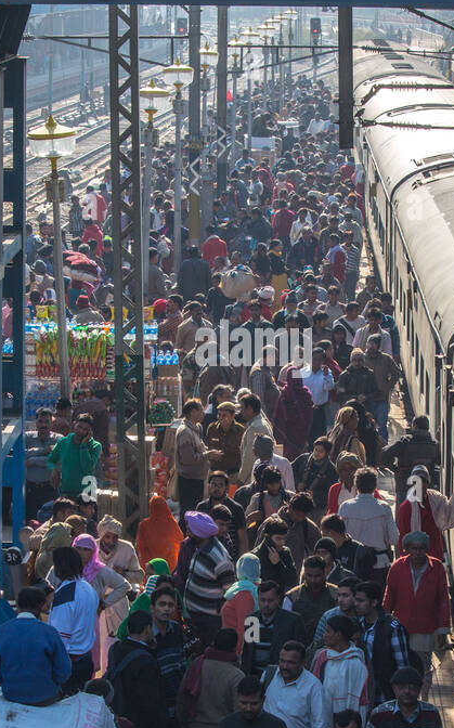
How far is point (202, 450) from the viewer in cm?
1342

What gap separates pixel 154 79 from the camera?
87.4 feet

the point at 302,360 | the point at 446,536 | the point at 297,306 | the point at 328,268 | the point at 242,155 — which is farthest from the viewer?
the point at 242,155

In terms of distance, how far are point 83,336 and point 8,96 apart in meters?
5.04

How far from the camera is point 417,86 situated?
25.3 meters

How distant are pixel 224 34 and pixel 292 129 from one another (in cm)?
854

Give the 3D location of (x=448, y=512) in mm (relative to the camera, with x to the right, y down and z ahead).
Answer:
(1414, 953, 11354)

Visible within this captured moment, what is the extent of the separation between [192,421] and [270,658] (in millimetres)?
4497

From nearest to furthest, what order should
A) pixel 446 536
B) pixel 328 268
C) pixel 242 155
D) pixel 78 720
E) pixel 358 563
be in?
pixel 78 720 → pixel 358 563 → pixel 446 536 → pixel 328 268 → pixel 242 155

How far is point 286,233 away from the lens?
28020mm

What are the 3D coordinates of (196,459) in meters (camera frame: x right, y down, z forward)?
(-0.23, 0.72, 13.34)

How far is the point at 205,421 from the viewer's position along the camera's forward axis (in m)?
14.9

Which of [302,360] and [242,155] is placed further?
[242,155]

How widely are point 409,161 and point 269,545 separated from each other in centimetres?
1147

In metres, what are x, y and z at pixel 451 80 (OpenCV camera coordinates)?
(4.81, -6.08, 38.25)

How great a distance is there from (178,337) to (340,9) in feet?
19.2

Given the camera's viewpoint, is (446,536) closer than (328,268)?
Yes

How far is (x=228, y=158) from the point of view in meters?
38.5

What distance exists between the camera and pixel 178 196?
25206 mm

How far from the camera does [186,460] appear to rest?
13307 millimetres

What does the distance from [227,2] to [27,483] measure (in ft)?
15.9

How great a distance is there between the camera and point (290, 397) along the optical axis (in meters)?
14.7
